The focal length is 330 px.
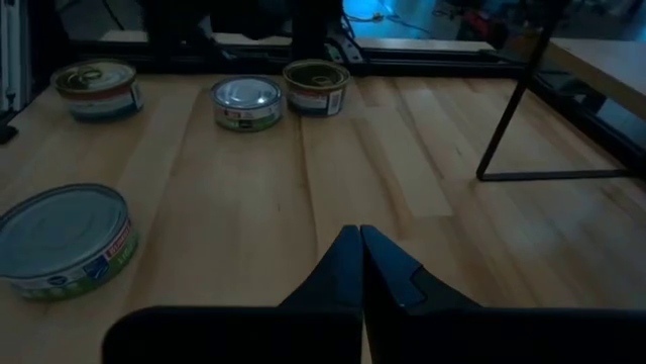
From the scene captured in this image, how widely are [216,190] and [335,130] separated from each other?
167 mm

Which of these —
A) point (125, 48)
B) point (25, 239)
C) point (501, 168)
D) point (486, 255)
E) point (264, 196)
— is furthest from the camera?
point (125, 48)

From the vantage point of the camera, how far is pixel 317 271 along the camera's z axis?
72 millimetres

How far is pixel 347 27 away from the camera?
1.705 feet

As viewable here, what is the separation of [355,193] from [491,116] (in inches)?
10.70

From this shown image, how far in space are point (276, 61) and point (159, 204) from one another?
311 millimetres

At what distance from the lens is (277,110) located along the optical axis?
1.307 ft

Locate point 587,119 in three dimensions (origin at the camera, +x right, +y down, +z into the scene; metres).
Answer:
(0.365, -0.090, 0.449)

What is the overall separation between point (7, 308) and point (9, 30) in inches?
14.11

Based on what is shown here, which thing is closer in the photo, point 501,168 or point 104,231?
point 104,231

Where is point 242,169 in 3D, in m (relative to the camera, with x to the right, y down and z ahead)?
(-0.086, -0.016, 0.339)

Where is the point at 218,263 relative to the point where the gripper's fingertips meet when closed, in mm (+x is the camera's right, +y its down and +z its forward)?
(-93, 42, 143)

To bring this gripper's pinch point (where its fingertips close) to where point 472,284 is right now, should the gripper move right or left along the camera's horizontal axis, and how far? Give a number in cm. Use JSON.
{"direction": "right", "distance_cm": 10.5}

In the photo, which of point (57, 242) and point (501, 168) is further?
point (501, 168)

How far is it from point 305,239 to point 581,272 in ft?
0.76

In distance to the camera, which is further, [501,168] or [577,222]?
[501,168]

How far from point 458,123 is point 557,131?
0.14 meters

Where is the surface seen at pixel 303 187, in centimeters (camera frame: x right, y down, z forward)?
(-2.2, 0.3, 32.4)

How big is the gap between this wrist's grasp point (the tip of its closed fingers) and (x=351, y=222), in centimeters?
18.6

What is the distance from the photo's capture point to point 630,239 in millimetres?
302

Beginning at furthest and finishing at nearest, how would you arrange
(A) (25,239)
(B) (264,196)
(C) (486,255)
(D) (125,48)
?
(D) (125,48), (B) (264,196), (C) (486,255), (A) (25,239)

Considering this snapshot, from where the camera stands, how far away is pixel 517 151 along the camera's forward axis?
1.316 feet

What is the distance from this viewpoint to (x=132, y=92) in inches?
15.28

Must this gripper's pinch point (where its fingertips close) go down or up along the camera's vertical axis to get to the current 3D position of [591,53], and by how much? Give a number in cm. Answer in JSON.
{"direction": "up", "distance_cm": 11.8}

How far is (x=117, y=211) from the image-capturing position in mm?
241

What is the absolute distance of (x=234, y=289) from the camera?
9.32 inches

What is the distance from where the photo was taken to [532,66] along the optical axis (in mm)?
269
